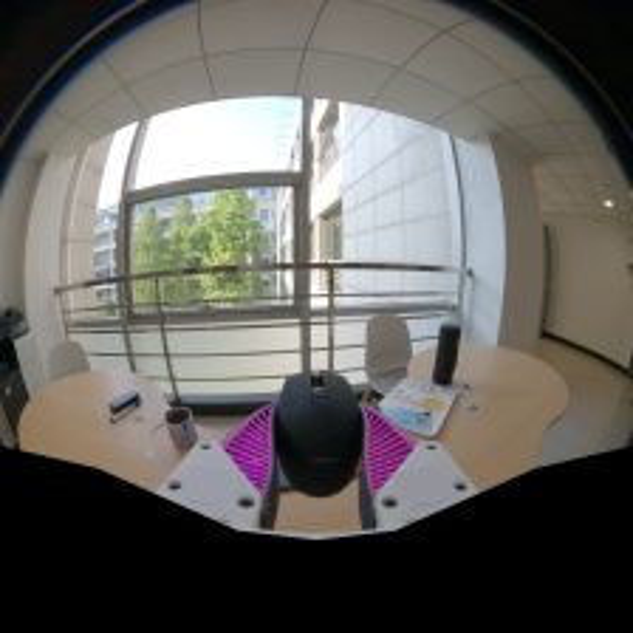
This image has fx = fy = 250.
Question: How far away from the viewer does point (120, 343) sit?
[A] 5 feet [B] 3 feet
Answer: A

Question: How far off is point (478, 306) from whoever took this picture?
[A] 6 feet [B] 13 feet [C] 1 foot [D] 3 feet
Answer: A

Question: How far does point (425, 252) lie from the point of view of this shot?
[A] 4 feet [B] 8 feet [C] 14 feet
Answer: B

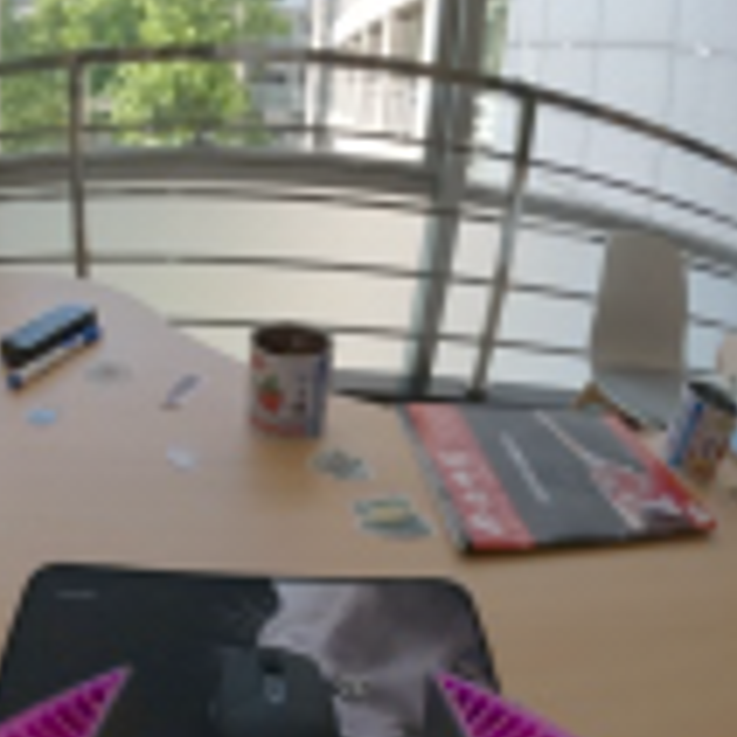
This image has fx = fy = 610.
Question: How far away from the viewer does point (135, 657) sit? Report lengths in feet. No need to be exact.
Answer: 1 foot

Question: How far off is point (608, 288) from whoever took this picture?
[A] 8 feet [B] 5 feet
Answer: B

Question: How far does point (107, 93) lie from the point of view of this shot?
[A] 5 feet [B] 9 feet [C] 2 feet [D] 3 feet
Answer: A

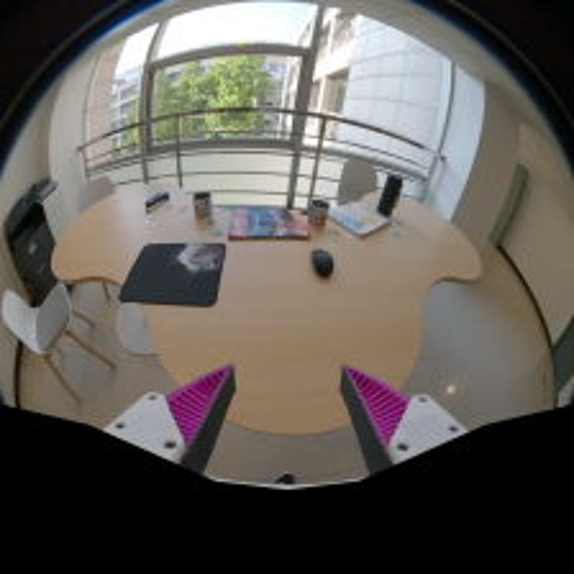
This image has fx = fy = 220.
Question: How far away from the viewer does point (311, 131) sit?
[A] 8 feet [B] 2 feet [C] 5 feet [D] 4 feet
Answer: C

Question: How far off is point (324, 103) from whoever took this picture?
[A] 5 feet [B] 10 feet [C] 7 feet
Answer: A

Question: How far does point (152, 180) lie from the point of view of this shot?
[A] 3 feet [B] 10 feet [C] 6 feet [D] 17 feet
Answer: C

